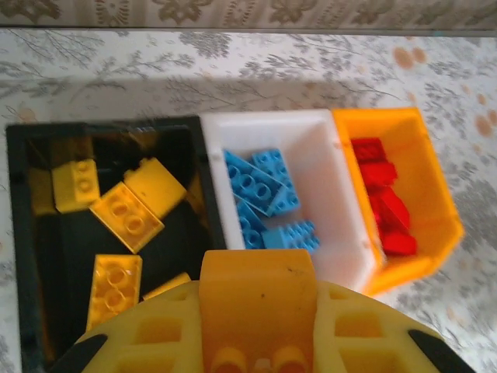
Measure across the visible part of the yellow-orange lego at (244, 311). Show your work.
True span: about 2.8 cm
Endpoints: (199, 311), (315, 311)
Span in pixels = 315 - 199 = 116 px
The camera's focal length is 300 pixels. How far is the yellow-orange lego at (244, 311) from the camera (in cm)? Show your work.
Distance = focal length * true span / span in pixels = 300 * 2.8 / 116 = 7.2 cm
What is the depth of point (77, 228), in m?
0.24
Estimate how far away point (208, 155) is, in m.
0.22
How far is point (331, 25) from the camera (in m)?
0.43
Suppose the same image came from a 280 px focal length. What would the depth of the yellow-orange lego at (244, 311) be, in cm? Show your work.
Distance = focal length * true span / span in pixels = 280 * 2.8 / 116 = 6.8 cm
